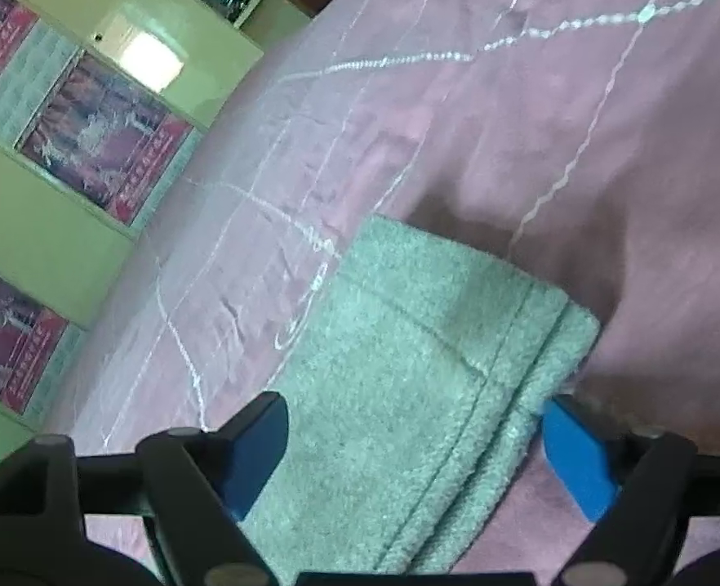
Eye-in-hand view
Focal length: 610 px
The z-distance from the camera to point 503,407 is 15 cm.
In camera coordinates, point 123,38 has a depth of 167 cm.
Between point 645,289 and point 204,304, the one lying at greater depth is point 204,304.
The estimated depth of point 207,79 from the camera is 180 cm.
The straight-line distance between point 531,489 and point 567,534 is 2 cm.
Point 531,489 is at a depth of 15 cm.
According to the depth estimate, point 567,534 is 13 cm from the camera.
